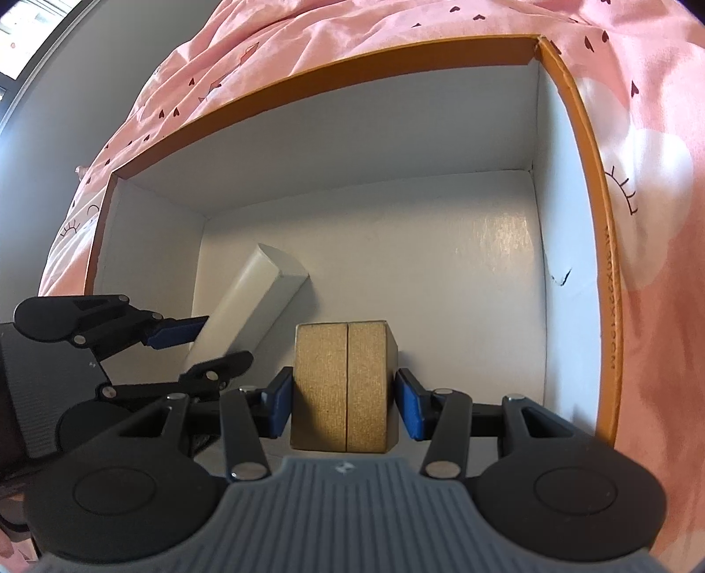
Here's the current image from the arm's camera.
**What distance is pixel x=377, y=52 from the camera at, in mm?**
Looks like 113 millimetres.

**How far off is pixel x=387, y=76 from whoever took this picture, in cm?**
Depth: 12.6 centimetres.

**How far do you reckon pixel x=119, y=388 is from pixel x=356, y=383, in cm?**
Roughly 10.9 centimetres in a straight line.

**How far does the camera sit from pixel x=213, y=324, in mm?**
199 millimetres from the camera.

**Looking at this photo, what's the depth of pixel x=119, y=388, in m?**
I'd say 0.121 metres.

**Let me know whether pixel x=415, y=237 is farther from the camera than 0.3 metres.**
nope

